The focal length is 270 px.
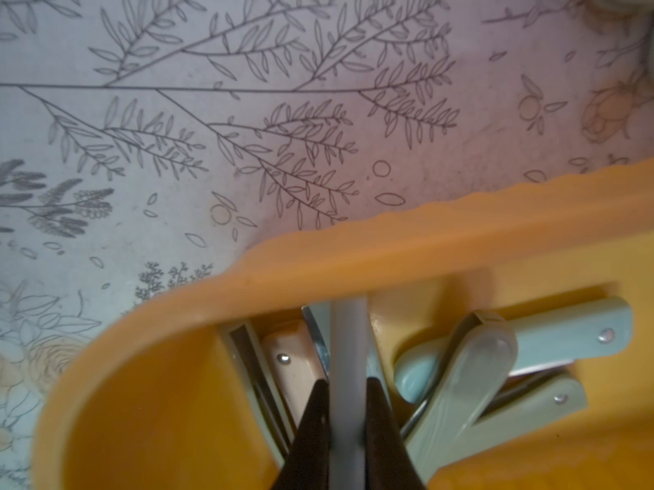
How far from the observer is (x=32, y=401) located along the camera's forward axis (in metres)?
0.130

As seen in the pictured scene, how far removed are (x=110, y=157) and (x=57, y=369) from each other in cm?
9.0

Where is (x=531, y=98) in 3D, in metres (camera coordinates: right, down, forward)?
(0.070, -0.047, 0.089)

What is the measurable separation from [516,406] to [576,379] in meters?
0.029

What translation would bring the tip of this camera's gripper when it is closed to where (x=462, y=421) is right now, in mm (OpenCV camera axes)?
(46, 14, 8)

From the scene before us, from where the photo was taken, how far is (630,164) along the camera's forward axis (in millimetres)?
94

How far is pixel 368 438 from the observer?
0.227 feet

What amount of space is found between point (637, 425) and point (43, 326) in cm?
27.7

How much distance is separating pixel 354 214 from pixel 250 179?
0.127 feet

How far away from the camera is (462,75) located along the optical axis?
88 millimetres

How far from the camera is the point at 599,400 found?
0.124m

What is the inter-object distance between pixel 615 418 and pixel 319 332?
157mm

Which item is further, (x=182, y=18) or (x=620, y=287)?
(x=620, y=287)

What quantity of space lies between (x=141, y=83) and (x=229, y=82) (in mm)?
28

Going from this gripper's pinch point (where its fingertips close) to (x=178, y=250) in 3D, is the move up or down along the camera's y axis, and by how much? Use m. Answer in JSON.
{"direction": "up", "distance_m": 0.048}

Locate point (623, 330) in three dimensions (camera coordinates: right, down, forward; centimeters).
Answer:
(11.9, 3.2, 10.2)

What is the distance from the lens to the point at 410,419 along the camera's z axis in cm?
11.1

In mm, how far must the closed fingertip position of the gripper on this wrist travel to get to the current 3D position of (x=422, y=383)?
36

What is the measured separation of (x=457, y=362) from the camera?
9.5cm

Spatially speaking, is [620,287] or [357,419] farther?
[620,287]

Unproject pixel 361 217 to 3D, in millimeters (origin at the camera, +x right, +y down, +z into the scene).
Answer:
(13, -10, 102)

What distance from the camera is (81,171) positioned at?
0.329 feet

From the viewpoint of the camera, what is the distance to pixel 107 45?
0.291ft

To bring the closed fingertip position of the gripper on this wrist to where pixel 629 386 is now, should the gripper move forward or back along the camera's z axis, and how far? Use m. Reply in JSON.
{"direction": "forward", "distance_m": 0.027}
